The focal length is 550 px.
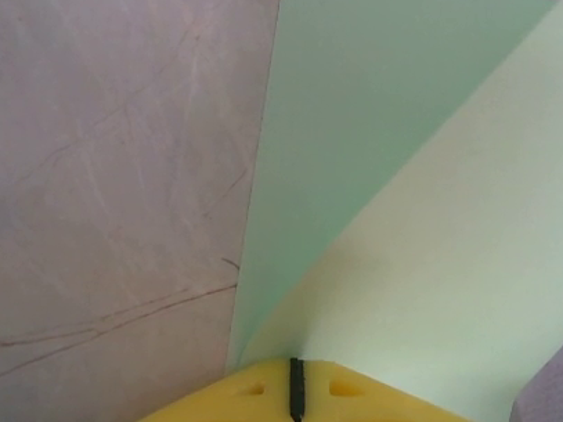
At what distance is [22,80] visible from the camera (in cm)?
6.0

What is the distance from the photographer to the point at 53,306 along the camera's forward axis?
0.068m

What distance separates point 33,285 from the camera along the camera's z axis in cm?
6.6

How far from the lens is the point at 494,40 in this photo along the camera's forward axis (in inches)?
4.30

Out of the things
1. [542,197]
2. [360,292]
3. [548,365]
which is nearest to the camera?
[360,292]

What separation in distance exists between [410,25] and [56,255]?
69 millimetres

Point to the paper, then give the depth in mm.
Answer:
(482, 240), 118 mm

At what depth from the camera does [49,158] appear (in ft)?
0.209

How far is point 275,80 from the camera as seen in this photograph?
0.081 metres

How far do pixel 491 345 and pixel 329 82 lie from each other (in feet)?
0.272

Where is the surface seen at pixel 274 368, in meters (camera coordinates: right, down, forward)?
(-0.001, 0.025, 0.086)

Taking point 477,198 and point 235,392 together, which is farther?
point 477,198

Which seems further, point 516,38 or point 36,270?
point 516,38

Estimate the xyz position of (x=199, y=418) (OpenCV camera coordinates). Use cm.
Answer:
(-1.1, 2.7, 7.2)

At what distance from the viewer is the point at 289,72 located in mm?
82

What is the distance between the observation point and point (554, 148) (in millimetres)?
123

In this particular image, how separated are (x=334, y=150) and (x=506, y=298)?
0.225 feet

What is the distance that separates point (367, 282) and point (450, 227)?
0.023 meters
